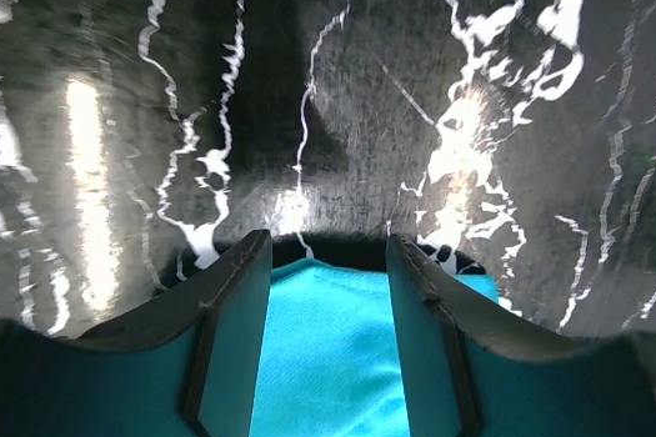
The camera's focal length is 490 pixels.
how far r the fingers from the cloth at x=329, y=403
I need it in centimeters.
9.4 cm
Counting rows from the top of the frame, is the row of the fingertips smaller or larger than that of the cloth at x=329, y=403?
smaller
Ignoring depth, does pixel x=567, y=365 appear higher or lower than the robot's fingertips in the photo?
lower
